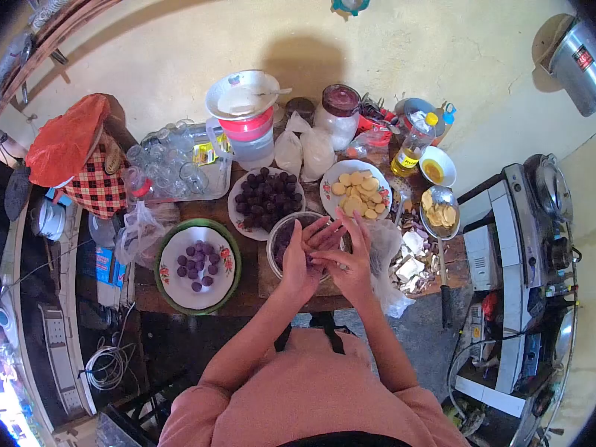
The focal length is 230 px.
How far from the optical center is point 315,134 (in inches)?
22.57

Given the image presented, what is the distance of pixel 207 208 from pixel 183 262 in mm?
184

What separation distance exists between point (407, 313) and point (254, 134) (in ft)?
4.550

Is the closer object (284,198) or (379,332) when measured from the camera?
(379,332)

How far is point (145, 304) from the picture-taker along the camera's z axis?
557mm

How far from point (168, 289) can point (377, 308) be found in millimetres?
506

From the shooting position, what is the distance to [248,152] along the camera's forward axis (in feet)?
1.923

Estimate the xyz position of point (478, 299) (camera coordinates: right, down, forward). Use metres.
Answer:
(1.426, 0.597, 1.310)

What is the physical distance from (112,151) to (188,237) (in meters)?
0.435

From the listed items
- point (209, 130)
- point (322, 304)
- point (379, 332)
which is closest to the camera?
point (379, 332)

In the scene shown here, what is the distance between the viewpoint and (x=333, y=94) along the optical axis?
0.527m

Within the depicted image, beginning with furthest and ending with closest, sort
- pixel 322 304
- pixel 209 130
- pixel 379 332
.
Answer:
pixel 322 304
pixel 209 130
pixel 379 332

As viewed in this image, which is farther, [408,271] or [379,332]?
[408,271]

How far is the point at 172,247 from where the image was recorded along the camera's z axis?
555 millimetres

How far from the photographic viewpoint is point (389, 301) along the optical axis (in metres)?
0.523

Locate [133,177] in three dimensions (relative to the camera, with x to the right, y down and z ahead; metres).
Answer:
(-0.507, -0.144, 0.566)

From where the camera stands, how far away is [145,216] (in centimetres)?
49.2

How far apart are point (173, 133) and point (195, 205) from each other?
27.1 centimetres

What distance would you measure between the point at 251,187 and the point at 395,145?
19.09 inches

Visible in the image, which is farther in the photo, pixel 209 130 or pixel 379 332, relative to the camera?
pixel 209 130

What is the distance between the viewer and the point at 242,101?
0.441 m

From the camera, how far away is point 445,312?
131.9cm

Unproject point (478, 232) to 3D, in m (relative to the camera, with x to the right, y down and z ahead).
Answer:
(1.261, 0.059, 1.239)
